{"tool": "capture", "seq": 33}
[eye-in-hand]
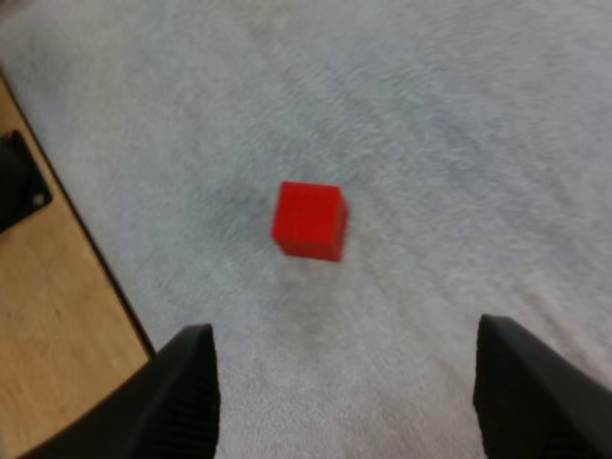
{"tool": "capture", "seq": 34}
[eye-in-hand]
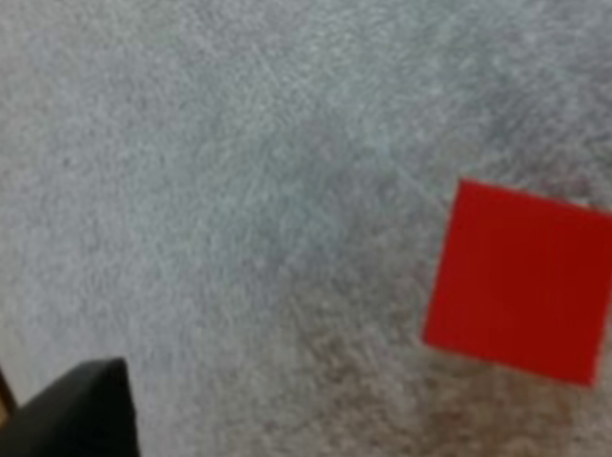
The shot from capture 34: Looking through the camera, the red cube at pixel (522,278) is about 21.1 cm away.
